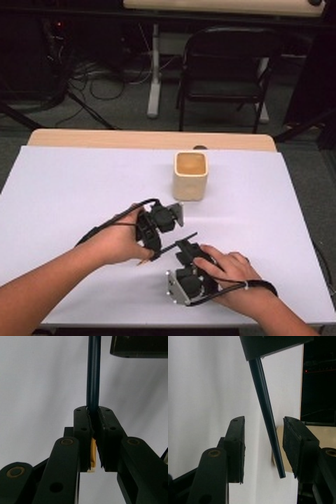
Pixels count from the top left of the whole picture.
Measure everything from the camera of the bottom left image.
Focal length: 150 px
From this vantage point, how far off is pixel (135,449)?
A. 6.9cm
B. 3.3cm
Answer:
A
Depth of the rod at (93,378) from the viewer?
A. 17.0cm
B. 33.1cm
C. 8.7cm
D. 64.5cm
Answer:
C
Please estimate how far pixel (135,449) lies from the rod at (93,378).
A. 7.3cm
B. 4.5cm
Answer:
B
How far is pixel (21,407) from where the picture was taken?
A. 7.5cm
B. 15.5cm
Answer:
B
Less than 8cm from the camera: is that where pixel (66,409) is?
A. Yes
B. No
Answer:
B
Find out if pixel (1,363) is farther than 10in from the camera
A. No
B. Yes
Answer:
A
